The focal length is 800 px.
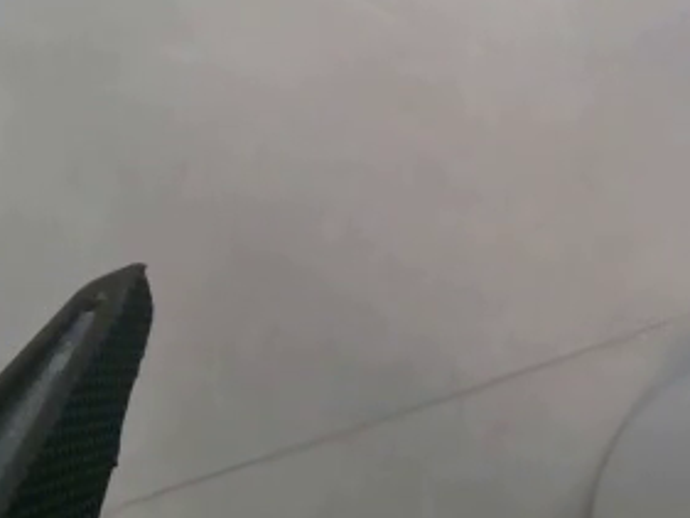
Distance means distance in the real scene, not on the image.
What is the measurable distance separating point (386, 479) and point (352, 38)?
0.26 meters

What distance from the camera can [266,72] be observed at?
481 mm

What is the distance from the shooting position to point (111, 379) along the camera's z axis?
146mm

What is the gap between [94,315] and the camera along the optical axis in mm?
148

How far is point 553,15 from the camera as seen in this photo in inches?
19.57

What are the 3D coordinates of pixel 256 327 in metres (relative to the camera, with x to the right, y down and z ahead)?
(-0.049, 0.039, 0.457)

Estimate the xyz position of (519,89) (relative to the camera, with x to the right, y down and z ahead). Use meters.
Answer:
(0.106, -0.102, 0.488)

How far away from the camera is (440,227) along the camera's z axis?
0.47 meters

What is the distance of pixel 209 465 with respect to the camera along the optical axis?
44.3 cm

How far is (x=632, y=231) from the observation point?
478mm

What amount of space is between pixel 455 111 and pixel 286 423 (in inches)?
8.20

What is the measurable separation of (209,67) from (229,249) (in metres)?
0.11

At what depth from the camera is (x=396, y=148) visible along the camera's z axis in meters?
0.48

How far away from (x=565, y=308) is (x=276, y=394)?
17.5cm

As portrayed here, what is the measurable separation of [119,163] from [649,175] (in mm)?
317

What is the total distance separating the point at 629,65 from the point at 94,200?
33.3 cm

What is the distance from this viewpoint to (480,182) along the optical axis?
476mm

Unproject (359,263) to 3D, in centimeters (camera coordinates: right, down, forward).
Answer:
(0.9, 0.3, 46.3)
